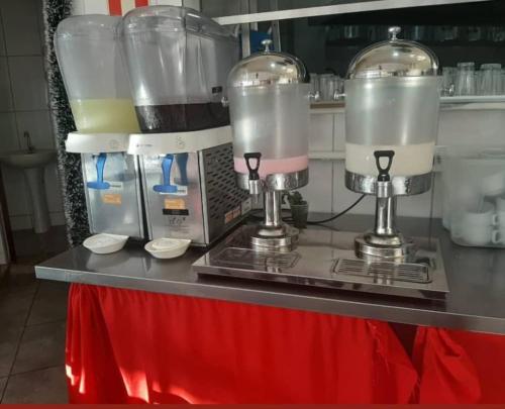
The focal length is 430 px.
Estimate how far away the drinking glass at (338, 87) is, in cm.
138.1
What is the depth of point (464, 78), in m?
1.247
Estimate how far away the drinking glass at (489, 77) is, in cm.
123.0
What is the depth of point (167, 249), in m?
1.104
